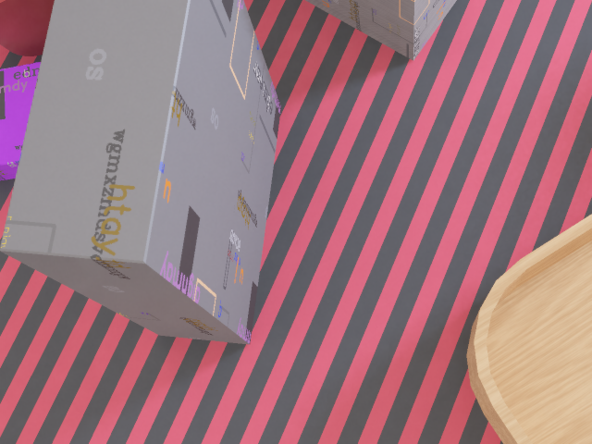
Prompt: Figure out whether the point at (82,286) or the point at (260,70) is nearer the camera.
Response: The point at (82,286)

Prompt: Say how far the point at (116,22) is from the point at (464,247).
Response: ~27 cm

Prompt: I'm wondering how far the point at (260,70) is from the point at (180,315).
Response: ~15 cm

Prompt: Is the point at (180,315) nearer to the point the photo was taken from than the point at (116,22)?
Response: No

Prompt: Camera-to-point at (296,261) range?
Response: ~54 cm

Prompt: Give the depth of the point at (565,301) relative to the camera.
Response: ~50 cm

Prompt: I want to know how far the point at (464,247) is from the camera.
Response: ~52 cm

